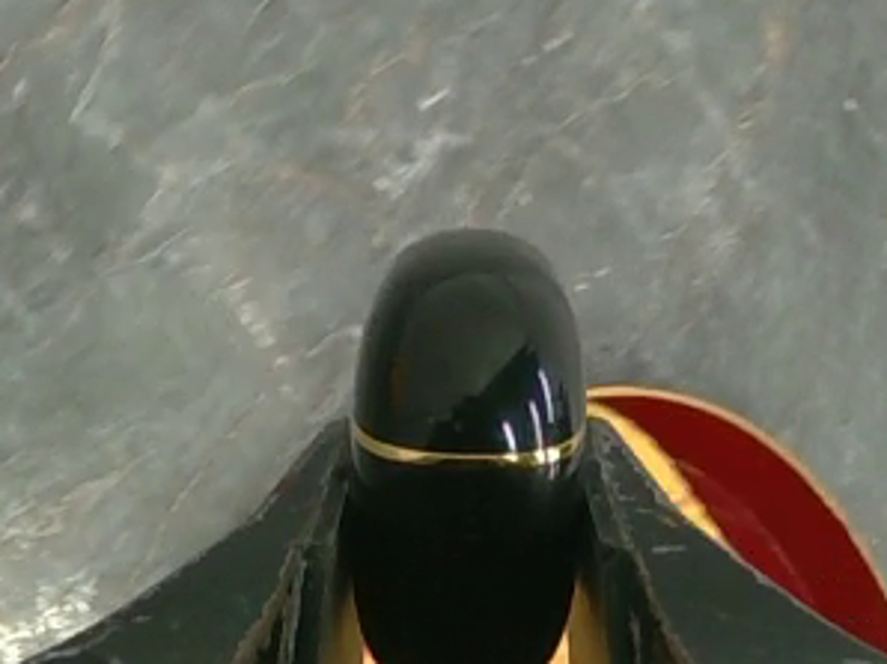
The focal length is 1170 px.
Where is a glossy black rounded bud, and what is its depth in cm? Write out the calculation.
Location: (471, 391)
Opposite edges: (352, 455), (574, 473)
Span in the image = √((574 - 352)² + (473 - 455)²) = 223 px
Real span ≈ 2.2 cm
Depth = focal length · real span / span in the image = 1170 · 2.2 / 223 = 11.5 cm
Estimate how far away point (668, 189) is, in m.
0.40
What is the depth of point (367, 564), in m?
0.12
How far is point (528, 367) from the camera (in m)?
0.11
